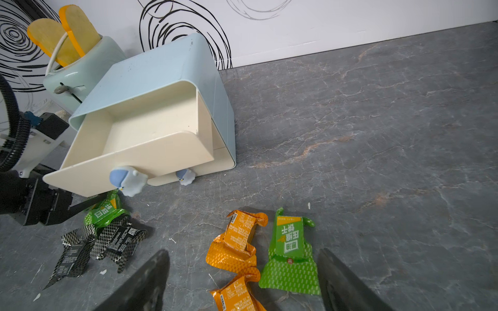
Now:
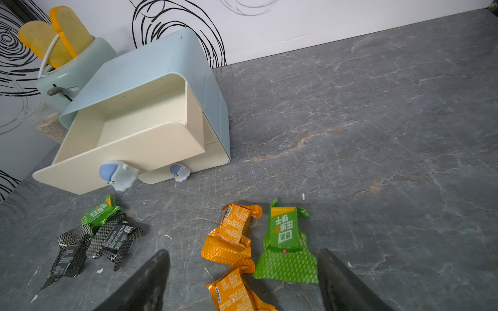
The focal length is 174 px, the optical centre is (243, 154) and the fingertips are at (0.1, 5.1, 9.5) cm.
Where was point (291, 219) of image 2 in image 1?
[297, 229]
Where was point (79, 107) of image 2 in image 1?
[89, 110]
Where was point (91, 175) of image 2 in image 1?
[100, 180]
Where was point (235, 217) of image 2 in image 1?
[240, 224]
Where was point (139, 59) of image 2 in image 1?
[149, 63]
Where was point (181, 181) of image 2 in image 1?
[186, 185]
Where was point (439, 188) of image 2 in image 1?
[446, 204]
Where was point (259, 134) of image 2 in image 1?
[265, 140]
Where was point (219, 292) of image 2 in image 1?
[224, 299]
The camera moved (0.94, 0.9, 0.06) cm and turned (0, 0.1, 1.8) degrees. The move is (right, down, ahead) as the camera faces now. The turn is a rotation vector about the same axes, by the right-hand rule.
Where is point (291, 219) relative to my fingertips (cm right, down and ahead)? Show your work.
In image 1: (297, 229)
Lens distortion: small
Without the rotation = (297, 229) rotated by (0, -0.1, -1.8) degrees = (299, 227)
Disparity in x = 299 - 291 = 8 px, too small to triangulate
Estimated depth ≈ 20.7 cm
Right of the camera ≈ 5.6 cm
Down from the camera ≈ 7.2 cm
Offset = (right, down, depth) - fingertips = (5.6, 7.2, 20.7) - (0.1, 5.1, 9.5) = (5.5, 2.1, 11.2) cm
Between the fingers? no
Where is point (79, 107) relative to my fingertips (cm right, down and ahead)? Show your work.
In image 1: (89, 110)
Lens distortion: small
Without the rotation = (89, 110) rotated by (0, -0.1, -1.8) degrees = (87, 115)
Disparity in x = 87 - 79 = 8 px, too small to triangulate
Estimated depth ≈ 20.9 cm
Right of the camera ≈ -19.8 cm
Down from the camera ≈ -5.3 cm
Offset = (right, down, depth) - fingertips = (-19.8, -5.3, 20.9) - (0.1, 5.1, 9.5) = (-19.9, -10.4, 11.4) cm
Between the fingers? no
